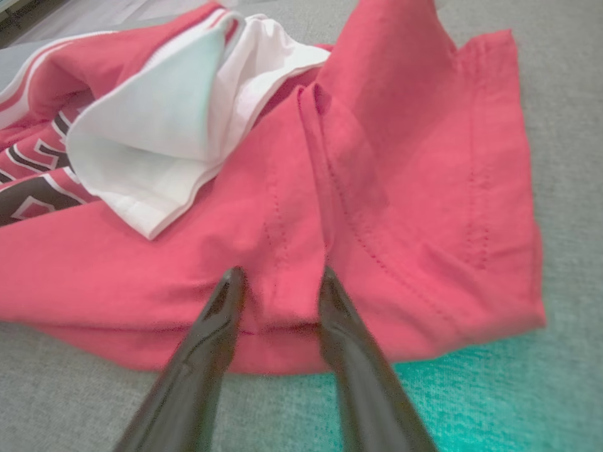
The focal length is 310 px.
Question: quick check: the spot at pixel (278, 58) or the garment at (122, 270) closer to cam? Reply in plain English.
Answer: The garment at (122, 270) is closer to the camera.

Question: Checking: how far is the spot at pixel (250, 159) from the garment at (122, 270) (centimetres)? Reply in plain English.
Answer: That's roughly 6.6 cm.

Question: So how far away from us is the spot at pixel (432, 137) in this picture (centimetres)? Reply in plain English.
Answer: Approximately 13.9 cm.

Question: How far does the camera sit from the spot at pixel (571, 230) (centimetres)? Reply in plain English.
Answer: The spot at pixel (571, 230) sits about 10.7 cm away.

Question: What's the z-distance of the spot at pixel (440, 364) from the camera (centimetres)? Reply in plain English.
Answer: The depth is 9.1 cm.

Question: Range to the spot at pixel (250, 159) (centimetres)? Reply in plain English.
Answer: I'd estimate 12.1 cm.

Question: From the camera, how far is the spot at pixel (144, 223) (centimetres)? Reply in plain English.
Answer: I'd estimate 11.9 cm.

